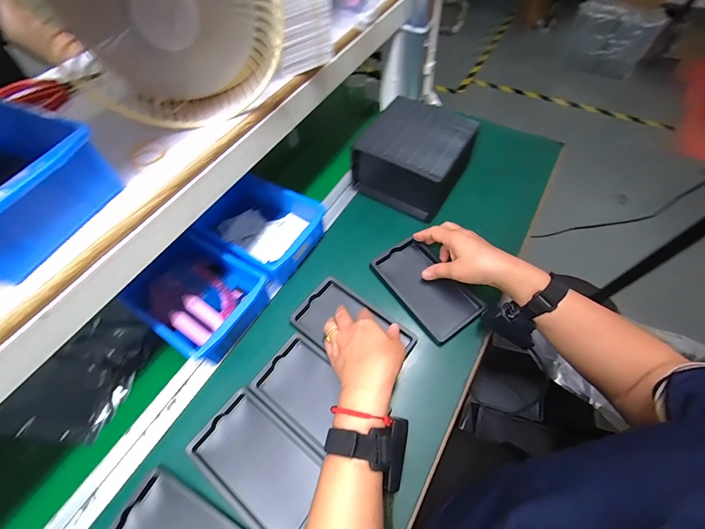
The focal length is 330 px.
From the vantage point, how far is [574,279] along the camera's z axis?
49.18 inches

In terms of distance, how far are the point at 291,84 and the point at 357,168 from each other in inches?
7.76

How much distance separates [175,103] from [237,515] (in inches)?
17.68

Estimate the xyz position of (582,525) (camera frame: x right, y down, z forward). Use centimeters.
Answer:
(15.0, 17.0, 21.4)

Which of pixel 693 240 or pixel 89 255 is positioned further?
pixel 693 240

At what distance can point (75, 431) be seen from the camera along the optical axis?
0.420 meters

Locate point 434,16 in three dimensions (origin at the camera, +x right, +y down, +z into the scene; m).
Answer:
(0.142, -0.429, 0.571)

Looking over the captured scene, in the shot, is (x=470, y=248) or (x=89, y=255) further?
(x=470, y=248)

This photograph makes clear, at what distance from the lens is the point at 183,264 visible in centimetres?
48.9

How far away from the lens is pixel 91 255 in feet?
0.909

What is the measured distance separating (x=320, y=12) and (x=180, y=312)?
0.402 m

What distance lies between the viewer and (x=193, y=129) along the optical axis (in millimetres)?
350

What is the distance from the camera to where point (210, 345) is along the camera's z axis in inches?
16.06

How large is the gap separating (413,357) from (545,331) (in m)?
0.170

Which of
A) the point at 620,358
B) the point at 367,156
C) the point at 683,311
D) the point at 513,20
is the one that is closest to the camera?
the point at 620,358

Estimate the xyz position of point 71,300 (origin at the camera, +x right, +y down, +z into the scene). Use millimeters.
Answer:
(-319, 41, 375)

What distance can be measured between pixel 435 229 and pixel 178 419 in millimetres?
434

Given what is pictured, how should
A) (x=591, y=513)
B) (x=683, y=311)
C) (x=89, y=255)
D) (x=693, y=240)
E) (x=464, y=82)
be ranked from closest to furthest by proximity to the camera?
(x=591, y=513) → (x=89, y=255) → (x=693, y=240) → (x=683, y=311) → (x=464, y=82)

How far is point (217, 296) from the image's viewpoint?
18.68 inches

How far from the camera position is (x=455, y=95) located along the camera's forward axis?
2.003 m

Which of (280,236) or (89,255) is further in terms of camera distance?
(280,236)

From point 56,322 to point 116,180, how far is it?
0.193 metres

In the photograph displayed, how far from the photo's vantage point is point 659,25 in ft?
5.572
